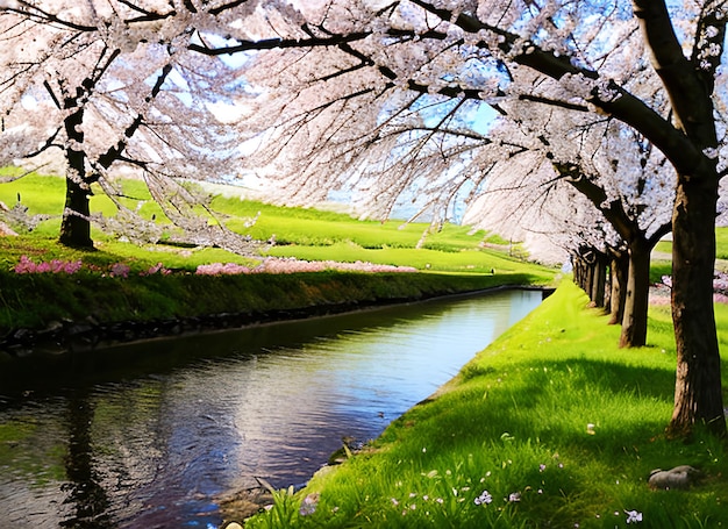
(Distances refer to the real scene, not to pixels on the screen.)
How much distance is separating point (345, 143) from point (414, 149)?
1.59 meters

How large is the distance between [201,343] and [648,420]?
41.8ft

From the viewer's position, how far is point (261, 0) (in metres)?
4.96

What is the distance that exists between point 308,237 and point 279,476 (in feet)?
215

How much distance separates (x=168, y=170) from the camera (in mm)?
18172

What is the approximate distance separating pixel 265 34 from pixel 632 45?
6.62m

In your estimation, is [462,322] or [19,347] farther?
[462,322]

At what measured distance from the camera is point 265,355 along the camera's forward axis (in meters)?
15.7

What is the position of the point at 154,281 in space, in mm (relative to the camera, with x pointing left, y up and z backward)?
(6354, -528, -18625)

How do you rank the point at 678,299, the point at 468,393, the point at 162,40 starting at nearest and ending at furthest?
1. the point at 162,40
2. the point at 678,299
3. the point at 468,393

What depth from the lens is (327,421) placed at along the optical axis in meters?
9.76

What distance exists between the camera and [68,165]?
17.7 m

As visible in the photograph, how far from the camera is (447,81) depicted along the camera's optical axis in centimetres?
625

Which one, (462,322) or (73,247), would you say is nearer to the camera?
(73,247)

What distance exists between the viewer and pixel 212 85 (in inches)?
731

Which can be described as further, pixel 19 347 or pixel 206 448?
pixel 19 347

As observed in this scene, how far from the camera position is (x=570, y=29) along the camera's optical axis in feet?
21.4

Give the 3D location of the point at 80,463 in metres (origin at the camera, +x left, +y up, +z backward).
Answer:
(3.36, -2.36, -7.30)

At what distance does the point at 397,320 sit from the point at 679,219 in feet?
68.1

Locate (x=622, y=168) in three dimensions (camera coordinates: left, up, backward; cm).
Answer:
(-533, 199, -1268)

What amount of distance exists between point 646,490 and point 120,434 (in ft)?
22.1

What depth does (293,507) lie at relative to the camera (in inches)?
188

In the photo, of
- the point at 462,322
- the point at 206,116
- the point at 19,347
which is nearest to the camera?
the point at 19,347
